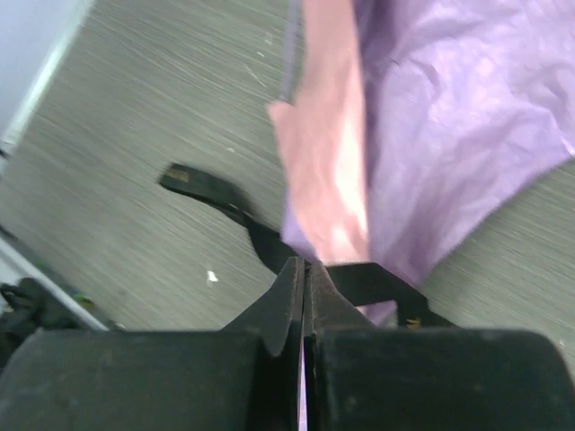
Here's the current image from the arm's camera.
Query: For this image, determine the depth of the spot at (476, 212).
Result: 11.5in.
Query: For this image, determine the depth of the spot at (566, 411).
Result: 1.1in.
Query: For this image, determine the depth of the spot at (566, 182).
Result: 11.5in.
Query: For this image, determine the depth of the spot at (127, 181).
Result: 17.0in.
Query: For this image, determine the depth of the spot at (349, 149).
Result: 11.5in.
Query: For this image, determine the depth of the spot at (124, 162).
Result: 17.2in.
